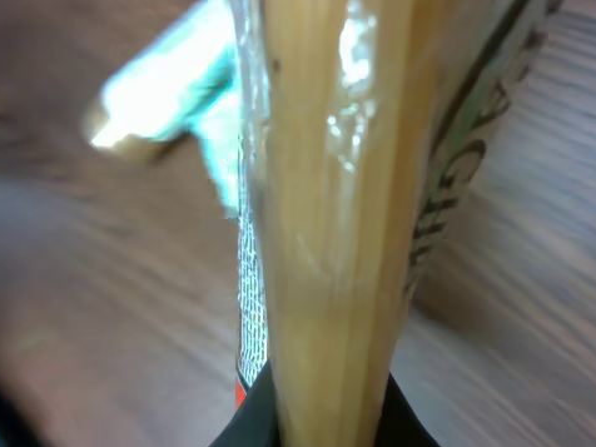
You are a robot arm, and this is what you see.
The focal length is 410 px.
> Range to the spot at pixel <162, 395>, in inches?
The depth is 11.8 inches.
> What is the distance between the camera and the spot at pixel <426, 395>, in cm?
About 22.1 centimeters from the camera.
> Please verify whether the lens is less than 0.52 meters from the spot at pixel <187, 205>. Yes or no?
yes
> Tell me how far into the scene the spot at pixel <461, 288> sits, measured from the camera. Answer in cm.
21.2 centimeters, roughly.
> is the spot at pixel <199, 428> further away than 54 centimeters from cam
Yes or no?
no
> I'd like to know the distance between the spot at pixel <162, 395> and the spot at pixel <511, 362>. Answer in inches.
9.3 inches
